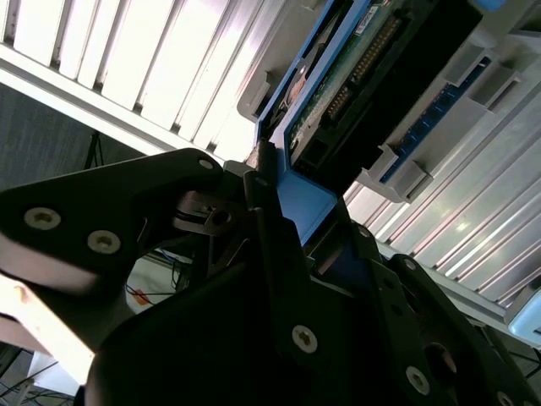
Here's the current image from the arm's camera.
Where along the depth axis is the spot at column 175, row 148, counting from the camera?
35 cm
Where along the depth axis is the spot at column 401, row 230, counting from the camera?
39 cm
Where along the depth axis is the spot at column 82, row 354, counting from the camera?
6 cm
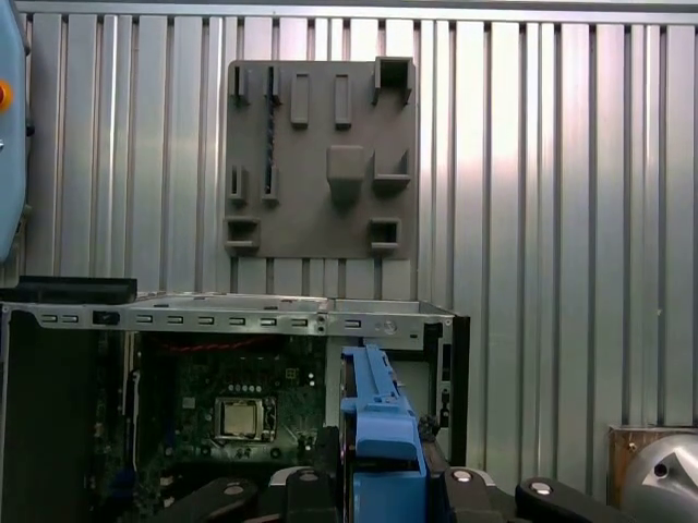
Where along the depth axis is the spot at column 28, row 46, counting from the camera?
47 cm
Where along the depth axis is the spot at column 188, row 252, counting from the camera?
47 cm
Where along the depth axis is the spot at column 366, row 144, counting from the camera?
47 cm
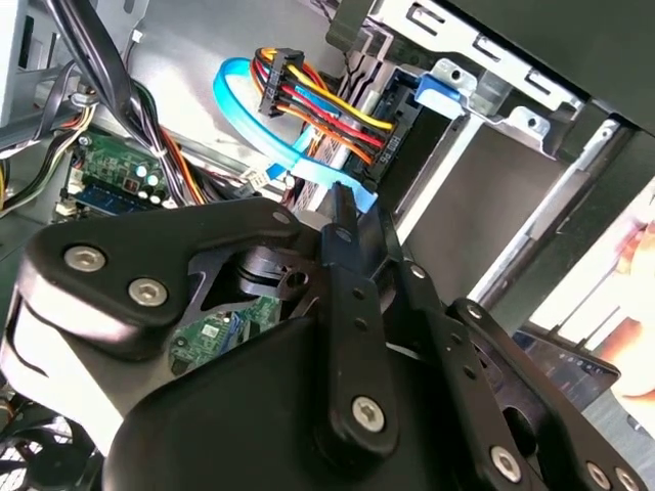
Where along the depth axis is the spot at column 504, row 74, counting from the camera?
13 cm
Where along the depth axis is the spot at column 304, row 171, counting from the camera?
16 cm
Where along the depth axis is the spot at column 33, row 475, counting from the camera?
29 cm
